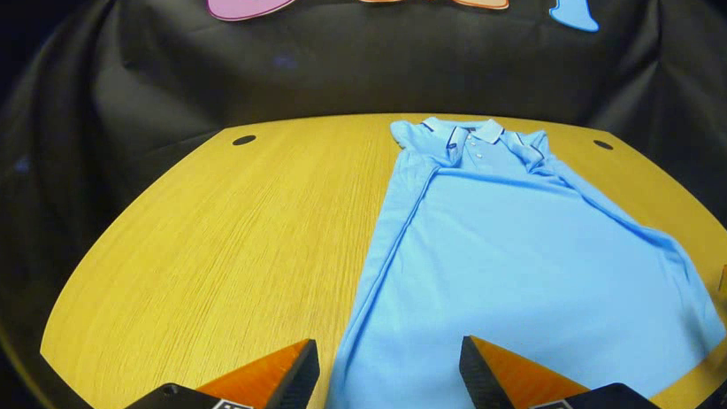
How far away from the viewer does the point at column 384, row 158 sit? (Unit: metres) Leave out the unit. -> 0.411
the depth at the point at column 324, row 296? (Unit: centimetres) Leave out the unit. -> 21.2
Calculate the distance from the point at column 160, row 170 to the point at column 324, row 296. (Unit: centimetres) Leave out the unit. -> 75.0
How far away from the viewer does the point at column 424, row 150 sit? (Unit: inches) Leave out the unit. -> 16.1
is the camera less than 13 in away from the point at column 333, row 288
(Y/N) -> Y
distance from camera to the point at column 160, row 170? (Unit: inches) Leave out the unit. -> 26.1
